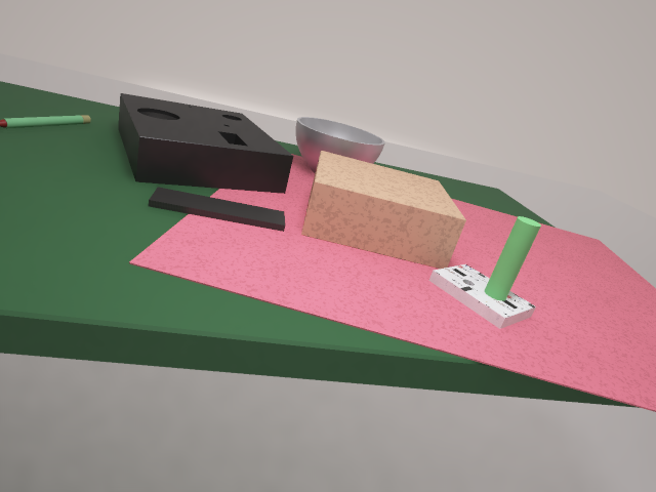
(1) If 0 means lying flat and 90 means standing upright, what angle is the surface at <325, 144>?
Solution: 81°
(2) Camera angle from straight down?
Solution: 67°
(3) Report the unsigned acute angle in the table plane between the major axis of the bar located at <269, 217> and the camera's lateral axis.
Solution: 7°
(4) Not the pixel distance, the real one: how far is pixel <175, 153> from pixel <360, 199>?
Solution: 185 mm
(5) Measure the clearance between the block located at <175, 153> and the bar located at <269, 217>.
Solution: 25 mm
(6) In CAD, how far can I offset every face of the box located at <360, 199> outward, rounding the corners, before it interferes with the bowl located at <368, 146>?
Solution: 50 mm
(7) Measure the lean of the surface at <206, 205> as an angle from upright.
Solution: 89°
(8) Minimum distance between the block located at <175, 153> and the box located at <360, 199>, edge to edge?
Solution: 27 mm
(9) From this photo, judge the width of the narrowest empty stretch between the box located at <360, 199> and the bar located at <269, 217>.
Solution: 16 mm
